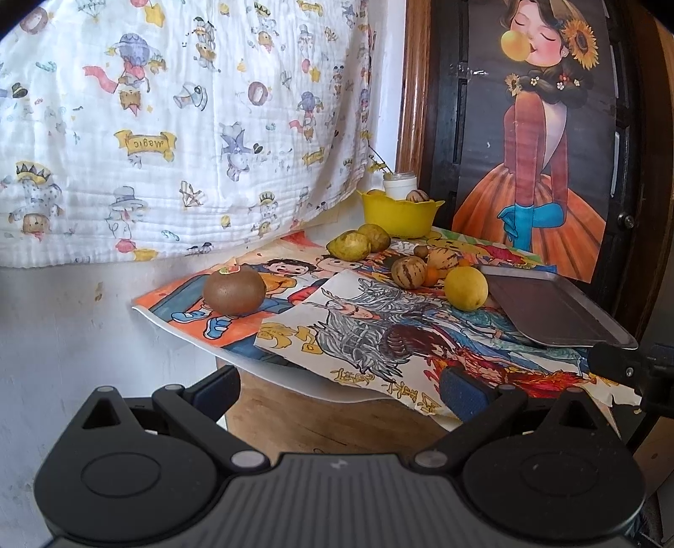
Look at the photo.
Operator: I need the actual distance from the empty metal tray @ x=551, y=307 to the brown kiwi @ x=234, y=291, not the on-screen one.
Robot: 44.2 cm
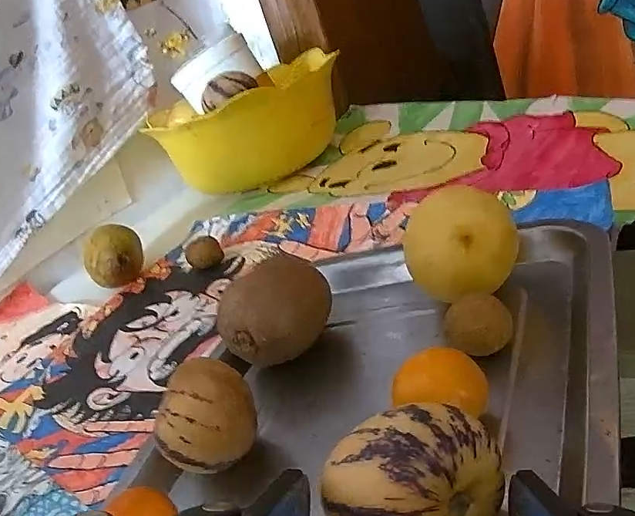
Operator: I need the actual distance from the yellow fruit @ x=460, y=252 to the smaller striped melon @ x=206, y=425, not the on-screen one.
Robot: 12.5 cm
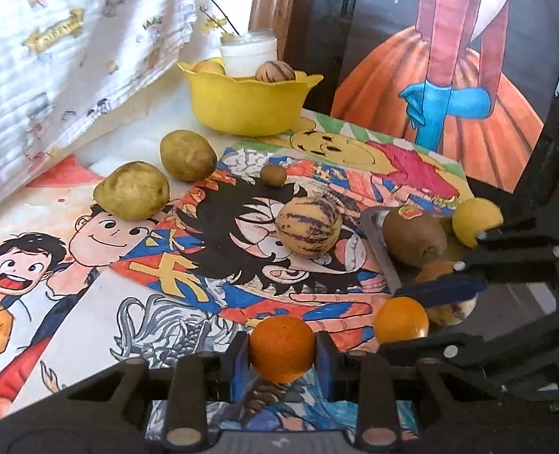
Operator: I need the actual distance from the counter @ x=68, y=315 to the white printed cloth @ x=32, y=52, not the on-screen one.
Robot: 20.5 cm
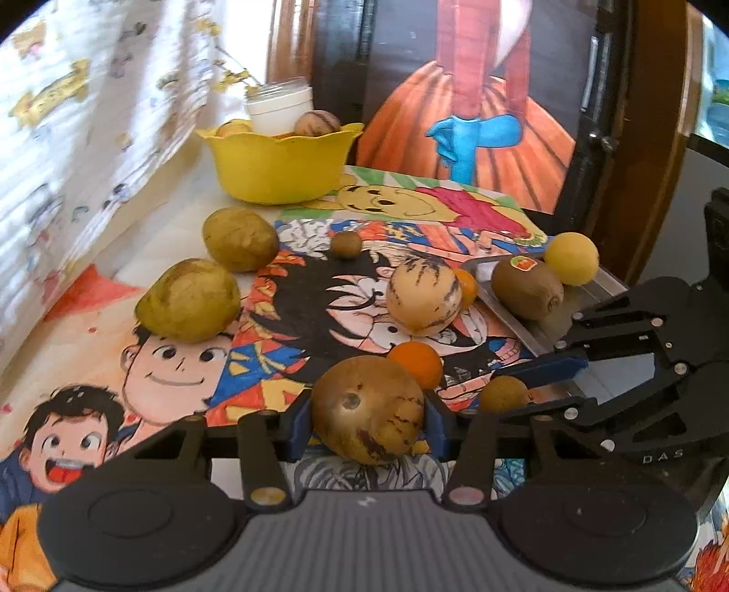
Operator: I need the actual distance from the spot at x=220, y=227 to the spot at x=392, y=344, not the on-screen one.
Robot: 16.0 cm
